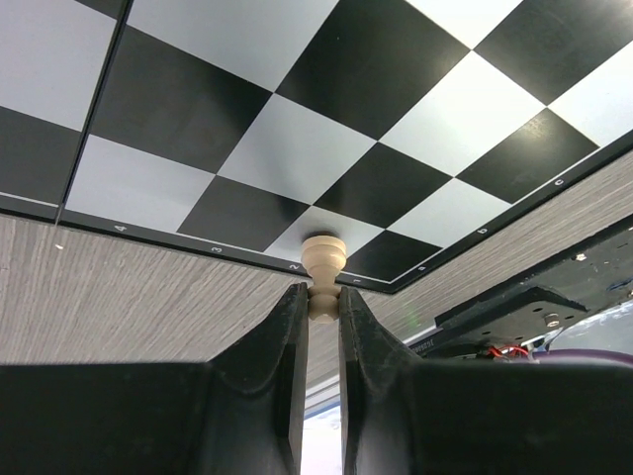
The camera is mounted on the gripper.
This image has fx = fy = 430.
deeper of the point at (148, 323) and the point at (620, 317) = point at (620, 317)
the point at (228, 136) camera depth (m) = 0.106
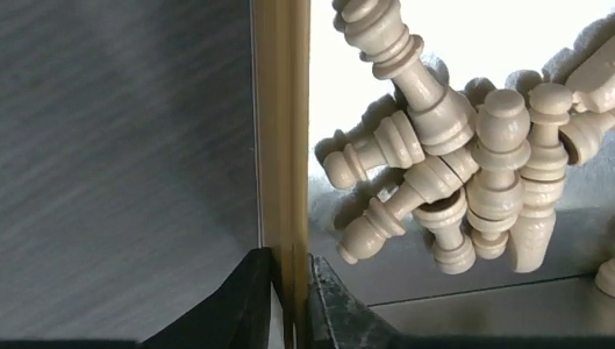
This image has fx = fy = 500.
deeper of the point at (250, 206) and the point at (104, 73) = point at (250, 206)
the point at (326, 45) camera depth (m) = 0.137
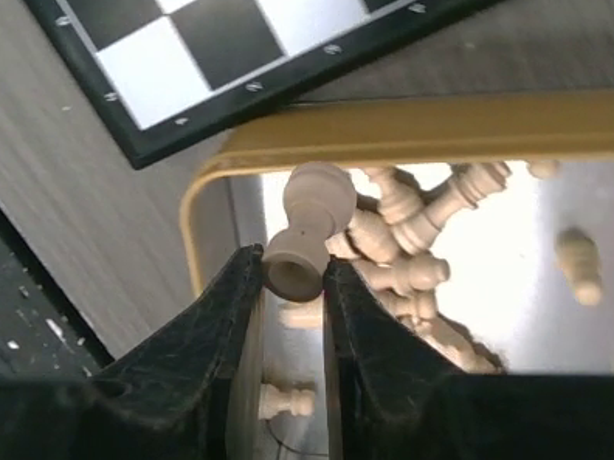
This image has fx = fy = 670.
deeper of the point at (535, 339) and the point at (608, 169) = point at (535, 339)
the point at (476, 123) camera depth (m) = 0.217
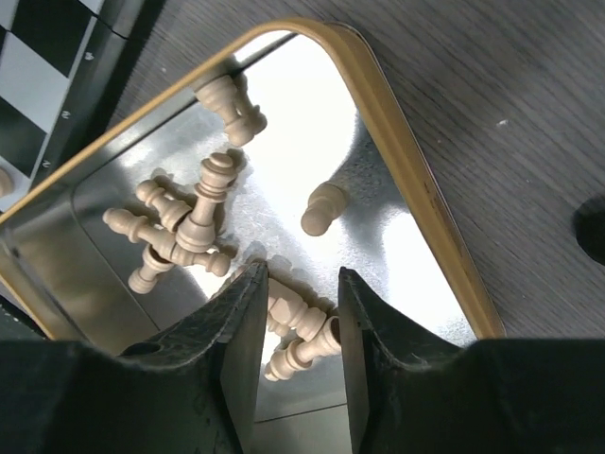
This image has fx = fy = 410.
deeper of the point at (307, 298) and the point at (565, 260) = point at (307, 298)
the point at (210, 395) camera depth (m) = 0.066
